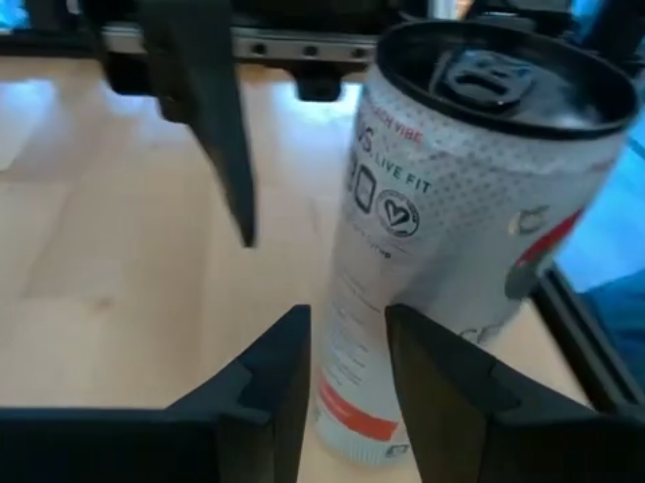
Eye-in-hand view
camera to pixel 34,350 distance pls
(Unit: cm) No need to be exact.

I'd estimate 20 centimeters.

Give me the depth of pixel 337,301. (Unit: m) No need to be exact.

Estimated at 0.13 meters.

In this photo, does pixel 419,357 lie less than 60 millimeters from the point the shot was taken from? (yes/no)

No

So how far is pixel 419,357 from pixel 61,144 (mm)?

It's about 333 millimeters.

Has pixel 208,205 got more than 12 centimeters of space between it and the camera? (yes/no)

Yes

